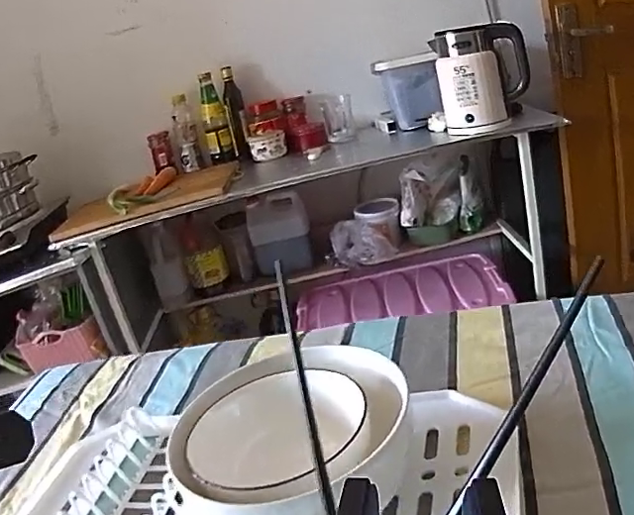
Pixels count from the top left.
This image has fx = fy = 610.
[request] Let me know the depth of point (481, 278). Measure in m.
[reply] 1.544 m
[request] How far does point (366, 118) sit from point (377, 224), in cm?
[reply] 31.1 cm
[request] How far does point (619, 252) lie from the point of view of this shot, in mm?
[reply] 1485 mm
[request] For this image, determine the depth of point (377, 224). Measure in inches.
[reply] 64.8 in
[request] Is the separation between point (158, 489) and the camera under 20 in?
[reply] yes
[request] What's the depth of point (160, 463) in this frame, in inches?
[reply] 18.6 in
